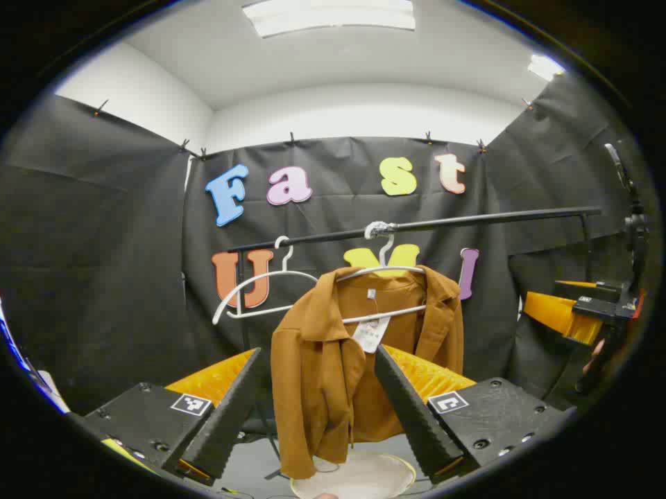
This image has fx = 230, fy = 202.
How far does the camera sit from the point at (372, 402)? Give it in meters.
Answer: 0.332
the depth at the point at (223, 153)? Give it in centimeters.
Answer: 107.8
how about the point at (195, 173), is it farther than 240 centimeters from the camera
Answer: no
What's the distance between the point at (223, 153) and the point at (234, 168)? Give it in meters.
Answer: 0.193
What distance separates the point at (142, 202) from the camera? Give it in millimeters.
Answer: 732
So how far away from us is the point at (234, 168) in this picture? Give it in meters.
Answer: 1.028
